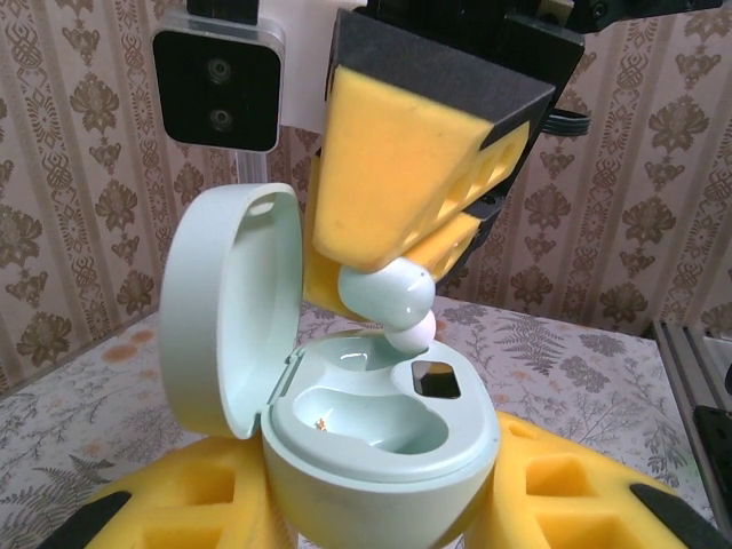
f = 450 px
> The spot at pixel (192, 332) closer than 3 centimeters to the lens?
no
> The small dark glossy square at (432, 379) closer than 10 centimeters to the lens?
yes
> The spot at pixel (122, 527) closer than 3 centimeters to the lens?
no
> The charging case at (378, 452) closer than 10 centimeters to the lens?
yes
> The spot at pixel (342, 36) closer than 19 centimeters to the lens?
yes
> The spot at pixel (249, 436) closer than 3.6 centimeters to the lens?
no
